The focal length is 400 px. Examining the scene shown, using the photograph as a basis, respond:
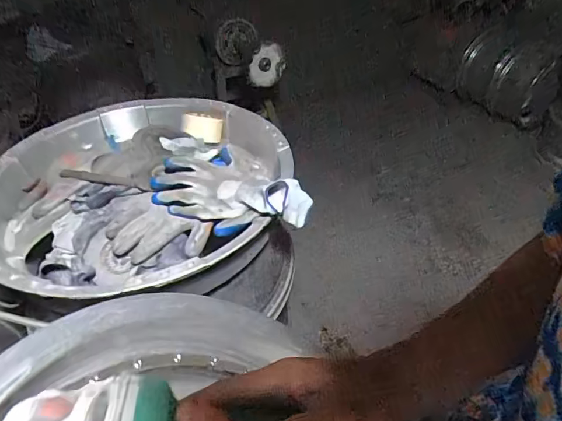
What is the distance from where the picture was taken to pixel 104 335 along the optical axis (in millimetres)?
340

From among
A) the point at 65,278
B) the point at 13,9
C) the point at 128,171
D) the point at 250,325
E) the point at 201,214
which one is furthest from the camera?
the point at 13,9

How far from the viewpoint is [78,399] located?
231 millimetres

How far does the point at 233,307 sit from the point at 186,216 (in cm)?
21.5

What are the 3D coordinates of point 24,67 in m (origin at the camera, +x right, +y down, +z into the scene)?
(-1.002, -0.558, 1.573)

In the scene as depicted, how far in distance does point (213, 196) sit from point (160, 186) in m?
0.091

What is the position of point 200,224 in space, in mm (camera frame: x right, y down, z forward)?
(-127, 23, 636)

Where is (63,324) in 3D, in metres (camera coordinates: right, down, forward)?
(-0.164, 0.086, 0.303)

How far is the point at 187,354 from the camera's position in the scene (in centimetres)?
44.9

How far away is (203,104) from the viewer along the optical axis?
0.892 metres

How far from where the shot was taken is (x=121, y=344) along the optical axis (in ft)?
1.233

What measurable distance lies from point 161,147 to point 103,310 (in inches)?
18.60

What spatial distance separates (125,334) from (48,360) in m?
0.091

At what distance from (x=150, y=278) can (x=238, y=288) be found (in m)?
0.190

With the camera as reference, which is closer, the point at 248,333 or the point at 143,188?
the point at 248,333

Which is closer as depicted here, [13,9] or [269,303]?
[269,303]

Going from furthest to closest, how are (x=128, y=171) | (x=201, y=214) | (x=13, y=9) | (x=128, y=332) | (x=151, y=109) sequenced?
1. (x=13, y=9)
2. (x=151, y=109)
3. (x=128, y=171)
4. (x=201, y=214)
5. (x=128, y=332)

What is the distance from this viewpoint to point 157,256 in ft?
1.941

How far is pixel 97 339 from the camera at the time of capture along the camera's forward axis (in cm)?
33.5

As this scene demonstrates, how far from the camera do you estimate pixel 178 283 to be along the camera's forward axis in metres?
0.534

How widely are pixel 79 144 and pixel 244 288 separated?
47.8 centimetres

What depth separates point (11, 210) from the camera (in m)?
0.735

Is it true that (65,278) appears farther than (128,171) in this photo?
No
